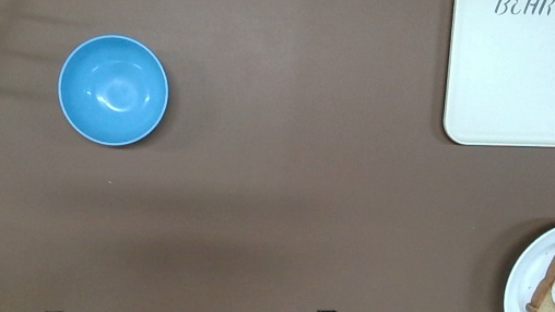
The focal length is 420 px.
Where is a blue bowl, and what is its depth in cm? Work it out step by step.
Location: (111, 86)
Opposite edges: (74, 51), (152, 129)
Apparent size = √((152 - 74)² + (129 - 51)²) = 110 px
Actual size ≈ 13.4 cm
Distance = focal length · actual size / apparent size = 420 · 13.4 / 110 = 51.2 cm
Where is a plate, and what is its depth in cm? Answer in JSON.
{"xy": [505, 88], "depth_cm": 57.9}
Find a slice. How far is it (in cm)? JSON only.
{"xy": [546, 304], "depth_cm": 59.6}
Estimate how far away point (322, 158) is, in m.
0.585
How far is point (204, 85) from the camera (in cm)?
56.9
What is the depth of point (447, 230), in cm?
60.3
